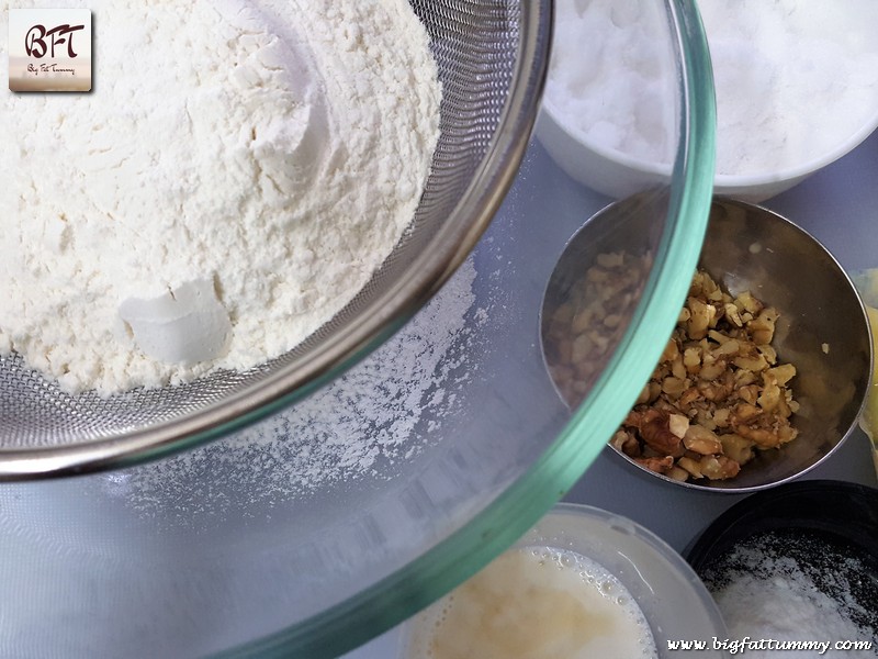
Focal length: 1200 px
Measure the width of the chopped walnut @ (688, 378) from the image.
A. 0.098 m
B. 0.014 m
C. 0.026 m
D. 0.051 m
D. 0.051 m
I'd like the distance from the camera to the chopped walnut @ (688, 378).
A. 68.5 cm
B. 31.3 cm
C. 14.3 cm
B. 31.3 cm
